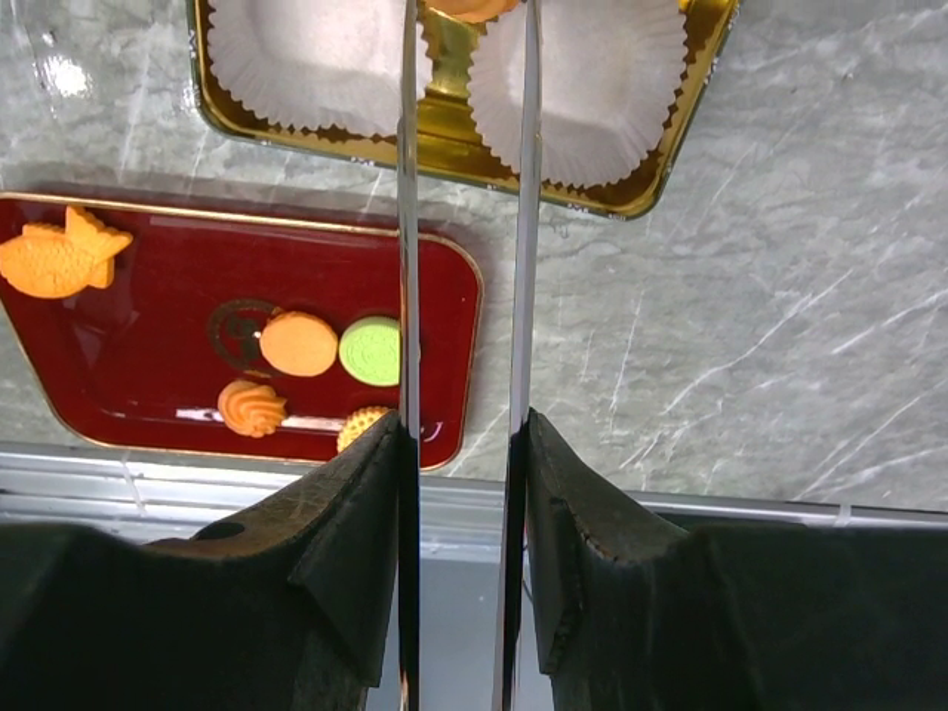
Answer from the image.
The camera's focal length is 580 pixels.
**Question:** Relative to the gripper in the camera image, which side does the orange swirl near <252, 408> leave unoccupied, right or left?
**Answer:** Right.

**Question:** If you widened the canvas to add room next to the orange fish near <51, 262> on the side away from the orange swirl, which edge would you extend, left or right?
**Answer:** Left.

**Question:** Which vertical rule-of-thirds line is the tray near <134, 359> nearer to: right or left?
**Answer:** Left.

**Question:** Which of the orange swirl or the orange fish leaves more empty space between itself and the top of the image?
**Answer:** The orange swirl.

